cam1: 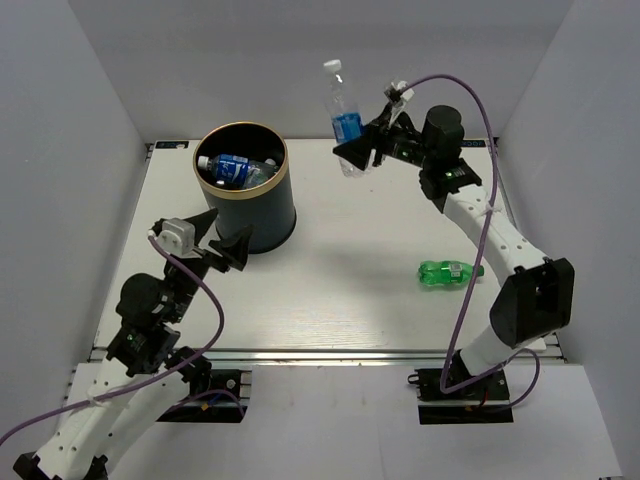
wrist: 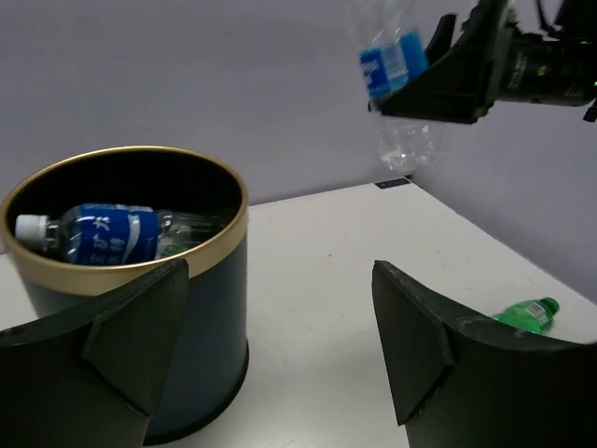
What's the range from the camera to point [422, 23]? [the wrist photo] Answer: About 79.2 centimeters
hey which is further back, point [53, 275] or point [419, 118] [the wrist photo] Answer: Point [419, 118]
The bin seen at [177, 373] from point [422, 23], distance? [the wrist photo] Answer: About 83.2 centimeters
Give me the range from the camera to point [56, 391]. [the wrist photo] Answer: About 6.9 centimeters
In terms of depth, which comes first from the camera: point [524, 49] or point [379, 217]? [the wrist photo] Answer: Point [524, 49]
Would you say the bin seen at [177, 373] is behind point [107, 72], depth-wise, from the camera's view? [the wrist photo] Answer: No
